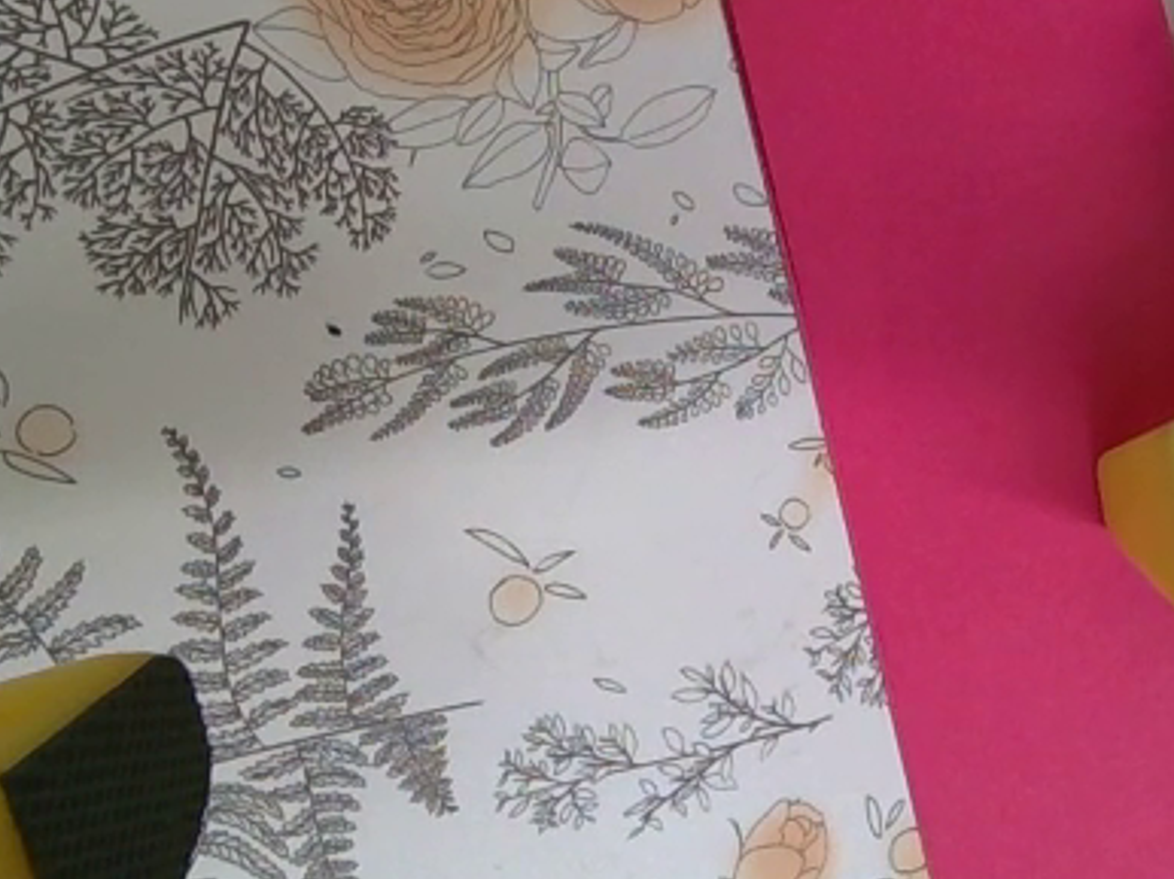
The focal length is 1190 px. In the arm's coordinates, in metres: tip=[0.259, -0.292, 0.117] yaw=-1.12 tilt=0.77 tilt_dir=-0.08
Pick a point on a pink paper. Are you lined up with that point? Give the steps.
Pink paper: at (977, 144)
Going straight down, the gripper lands at: (435, 603)
Error right in the image ≈ 0.096 m
Error up in the image ≈ 0.080 m
Image right, in the arm's axes = (cos(yaw), sin(yaw)) = (cos(-1.12), sin(-1.12)) = (0.436, -0.900)
Image up, in the arm's axes = (-sin(yaw), cos(yaw)) = (0.900, 0.436)
Move = error right × image right + error up × image up = 0.096 × (0.436, -0.900) + 0.080 × (0.900, 0.436) = (0.114, -0.052) m
Target = tip + move = (0.259, -0.292) + (0.114, -0.052) = (0.373, -0.344) m
Length of the move = √(0.114² + (-0.052)²) = 0.125 m
Lined up (within 0.02 m)? 0.125 ≥ 0.02, so no
